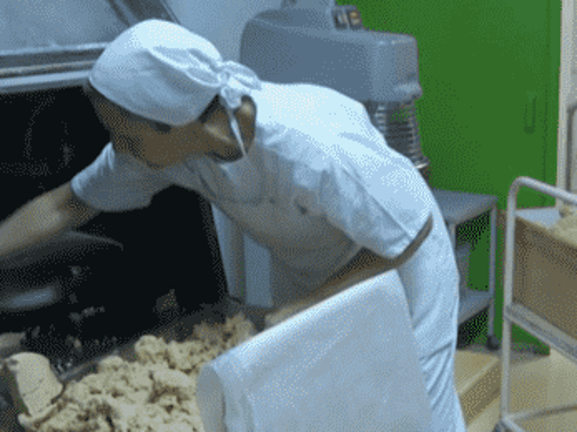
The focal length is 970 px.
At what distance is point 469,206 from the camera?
3530 millimetres

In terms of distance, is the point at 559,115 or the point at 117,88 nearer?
the point at 117,88

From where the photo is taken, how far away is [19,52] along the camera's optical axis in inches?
69.5

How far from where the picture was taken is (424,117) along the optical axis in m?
3.84

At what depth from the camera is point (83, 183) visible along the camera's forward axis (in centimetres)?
186

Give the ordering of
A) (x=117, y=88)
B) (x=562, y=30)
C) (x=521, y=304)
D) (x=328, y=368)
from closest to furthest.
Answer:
(x=328, y=368) → (x=117, y=88) → (x=521, y=304) → (x=562, y=30)

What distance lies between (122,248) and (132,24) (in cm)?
49

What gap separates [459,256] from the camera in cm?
368

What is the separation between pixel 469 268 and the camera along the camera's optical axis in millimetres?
3846

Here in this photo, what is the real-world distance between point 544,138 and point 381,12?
0.82 meters

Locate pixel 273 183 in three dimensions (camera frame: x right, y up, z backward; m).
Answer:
(-0.03, 0.06, -1.84)

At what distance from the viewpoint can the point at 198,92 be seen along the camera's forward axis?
5.24 feet

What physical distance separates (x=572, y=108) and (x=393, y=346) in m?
3.82

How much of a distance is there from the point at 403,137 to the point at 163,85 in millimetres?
1715

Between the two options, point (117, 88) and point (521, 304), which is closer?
point (117, 88)

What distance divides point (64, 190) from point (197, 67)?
0.46m

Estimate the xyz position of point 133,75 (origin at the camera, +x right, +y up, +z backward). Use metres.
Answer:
(-0.25, 0.23, -1.57)

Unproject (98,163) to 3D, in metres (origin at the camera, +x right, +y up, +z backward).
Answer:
(-0.35, 0.10, -1.84)

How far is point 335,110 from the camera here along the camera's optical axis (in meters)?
1.91

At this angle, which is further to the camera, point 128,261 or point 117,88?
point 128,261

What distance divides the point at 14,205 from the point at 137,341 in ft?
1.49

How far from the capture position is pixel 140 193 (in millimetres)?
1898

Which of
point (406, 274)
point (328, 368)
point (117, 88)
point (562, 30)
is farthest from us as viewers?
point (562, 30)
